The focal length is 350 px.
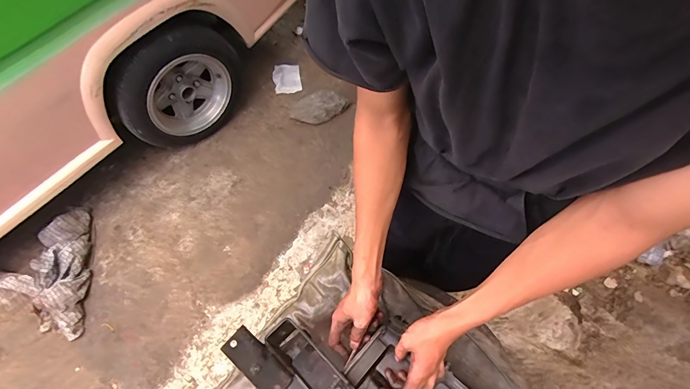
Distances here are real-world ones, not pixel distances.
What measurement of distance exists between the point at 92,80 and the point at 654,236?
1348mm

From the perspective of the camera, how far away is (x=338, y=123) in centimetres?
154.8

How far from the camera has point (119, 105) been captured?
1186mm

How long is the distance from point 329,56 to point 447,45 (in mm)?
145

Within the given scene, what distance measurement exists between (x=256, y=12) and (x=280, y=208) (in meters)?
0.799

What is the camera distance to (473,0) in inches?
8.88

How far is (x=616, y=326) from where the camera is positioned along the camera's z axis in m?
1.193

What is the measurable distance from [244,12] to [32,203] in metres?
1.023

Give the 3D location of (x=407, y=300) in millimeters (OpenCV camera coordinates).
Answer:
(133, 224, 731)

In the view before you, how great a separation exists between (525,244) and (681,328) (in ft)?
4.065

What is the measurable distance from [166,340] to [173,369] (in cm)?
10.3

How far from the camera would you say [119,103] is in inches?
46.53

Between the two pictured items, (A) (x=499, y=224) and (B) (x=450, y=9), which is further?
(A) (x=499, y=224)

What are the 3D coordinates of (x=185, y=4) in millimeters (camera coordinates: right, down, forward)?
(-519, -617, 1123)

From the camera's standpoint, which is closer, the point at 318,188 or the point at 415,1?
the point at 415,1

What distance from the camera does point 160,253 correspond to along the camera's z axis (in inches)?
52.37

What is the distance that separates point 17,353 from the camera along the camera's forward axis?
1193 mm

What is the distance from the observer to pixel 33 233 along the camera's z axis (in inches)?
49.89

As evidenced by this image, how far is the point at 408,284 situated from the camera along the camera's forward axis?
78.9 cm

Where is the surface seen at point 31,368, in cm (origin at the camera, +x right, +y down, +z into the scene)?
(-105.8, 58.6, 116.8)

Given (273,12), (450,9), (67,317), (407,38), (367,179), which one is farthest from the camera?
(273,12)

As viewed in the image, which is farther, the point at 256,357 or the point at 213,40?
the point at 213,40

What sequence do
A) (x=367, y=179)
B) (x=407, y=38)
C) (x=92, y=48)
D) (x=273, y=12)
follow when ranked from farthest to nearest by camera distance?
(x=273, y=12), (x=92, y=48), (x=367, y=179), (x=407, y=38)
